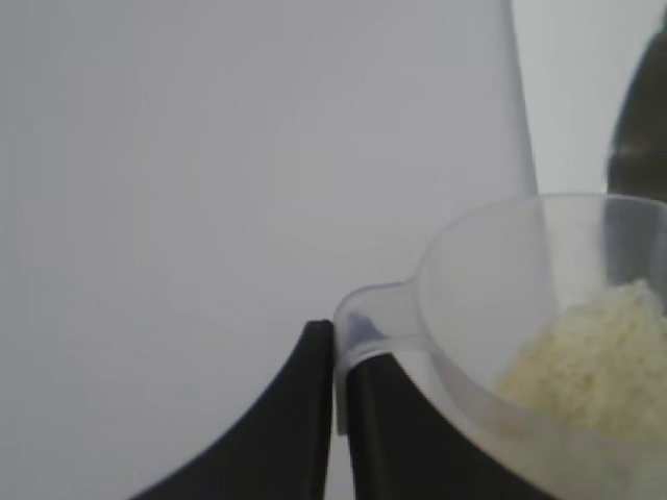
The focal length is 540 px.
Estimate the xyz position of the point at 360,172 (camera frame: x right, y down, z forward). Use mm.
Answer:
(15, -46, 391)

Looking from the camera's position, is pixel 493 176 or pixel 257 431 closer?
pixel 257 431

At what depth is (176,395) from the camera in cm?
39.9

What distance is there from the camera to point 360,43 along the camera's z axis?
38.3cm

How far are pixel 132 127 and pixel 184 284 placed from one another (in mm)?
119

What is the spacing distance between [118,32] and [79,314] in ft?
0.664

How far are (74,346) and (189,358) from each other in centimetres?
8.4

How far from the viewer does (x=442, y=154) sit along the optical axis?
1.294 ft

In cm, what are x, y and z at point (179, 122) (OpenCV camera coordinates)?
(-11.4, -8.1, 38.6)

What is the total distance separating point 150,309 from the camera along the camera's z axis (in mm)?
395

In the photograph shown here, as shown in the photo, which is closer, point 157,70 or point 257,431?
point 257,431

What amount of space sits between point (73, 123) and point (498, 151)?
30.8 cm

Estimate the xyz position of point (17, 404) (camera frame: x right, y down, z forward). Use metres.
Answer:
(-0.237, 0.124, 0.399)

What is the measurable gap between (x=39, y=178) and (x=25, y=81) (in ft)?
0.222

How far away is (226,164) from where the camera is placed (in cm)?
38.8

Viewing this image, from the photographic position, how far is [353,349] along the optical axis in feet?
0.345

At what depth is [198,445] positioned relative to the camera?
40.2 centimetres

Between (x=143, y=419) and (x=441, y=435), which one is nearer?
(x=441, y=435)

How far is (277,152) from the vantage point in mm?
388

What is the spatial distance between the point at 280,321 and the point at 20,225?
200 mm

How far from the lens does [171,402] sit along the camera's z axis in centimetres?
39.9
